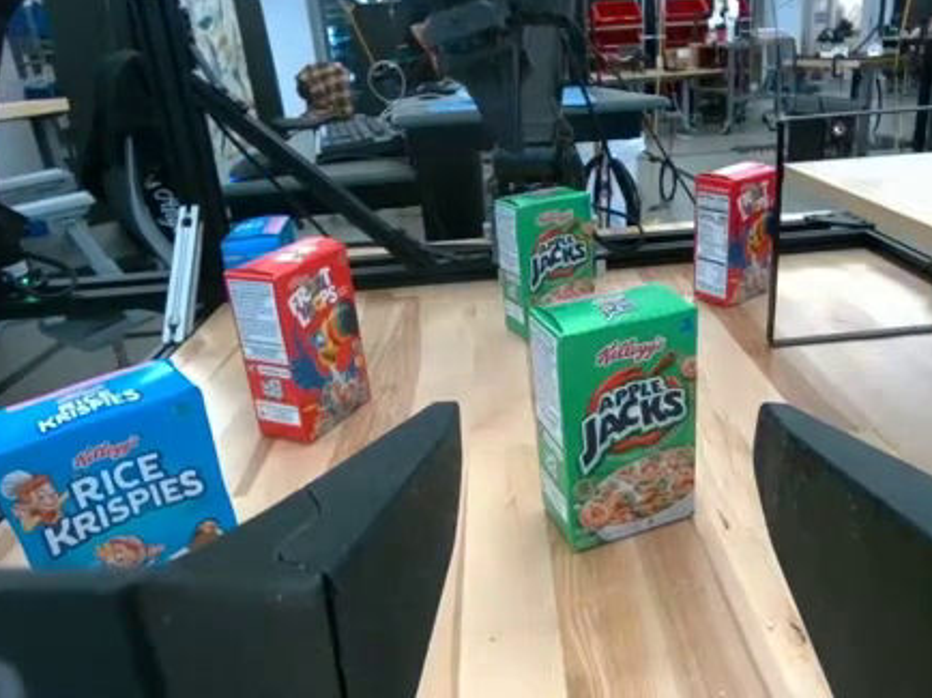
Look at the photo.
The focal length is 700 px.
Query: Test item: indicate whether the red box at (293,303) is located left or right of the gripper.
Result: Left.
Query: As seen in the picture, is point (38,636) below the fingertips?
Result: Yes.
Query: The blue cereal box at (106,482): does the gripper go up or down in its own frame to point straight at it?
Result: Down.
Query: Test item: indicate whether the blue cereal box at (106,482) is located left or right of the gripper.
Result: Left.
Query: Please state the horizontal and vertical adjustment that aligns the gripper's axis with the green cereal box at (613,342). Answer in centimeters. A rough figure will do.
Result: 2 cm right and 7 cm down.
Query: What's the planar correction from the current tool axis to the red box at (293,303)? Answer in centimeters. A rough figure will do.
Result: 17 cm left and 9 cm down.
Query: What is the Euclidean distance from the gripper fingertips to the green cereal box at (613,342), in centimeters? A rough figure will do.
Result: 21 cm.
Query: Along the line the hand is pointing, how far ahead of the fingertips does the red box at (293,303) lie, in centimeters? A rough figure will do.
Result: 32 cm.
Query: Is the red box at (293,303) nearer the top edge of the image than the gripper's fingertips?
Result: Yes.
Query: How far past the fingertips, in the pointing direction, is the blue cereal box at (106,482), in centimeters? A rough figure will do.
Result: 13 cm.
